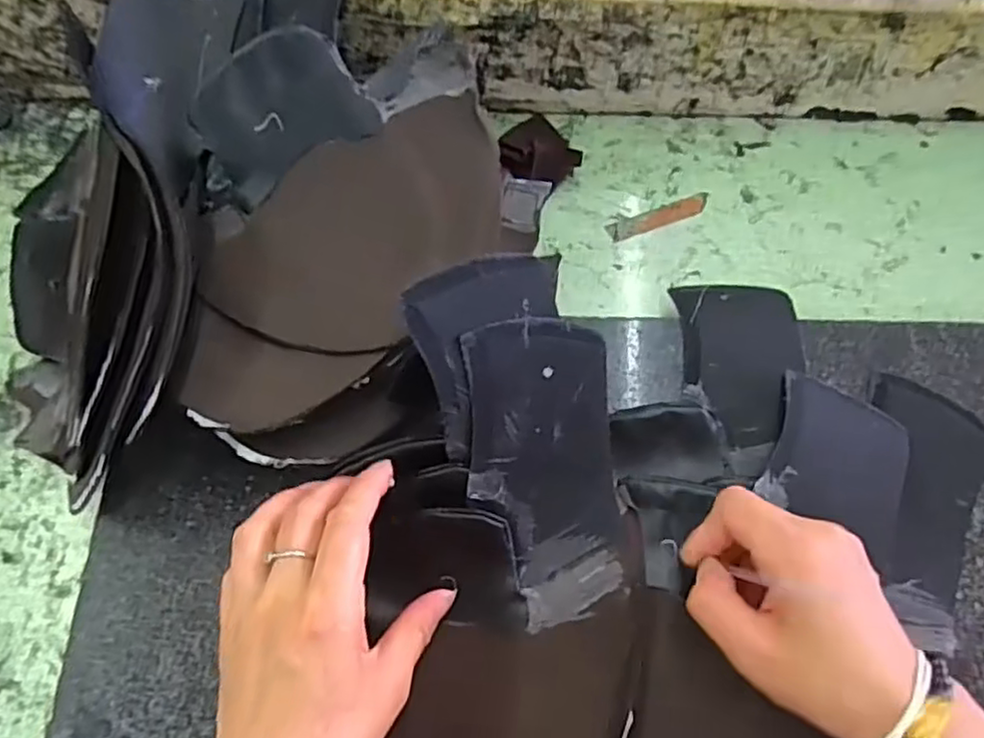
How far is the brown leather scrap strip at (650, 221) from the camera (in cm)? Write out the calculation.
Edges: (607, 234), (705, 202)
Actual size ≈ 7.1 cm
Size in pixels = sqrt((705 - 607)^2 + (234 - 202)^2) = 103 px
Focal length ≈ 690 px
Depth = focal length * actual size / size in pixels = 690 * 7.1 / 103 = 47.6 cm
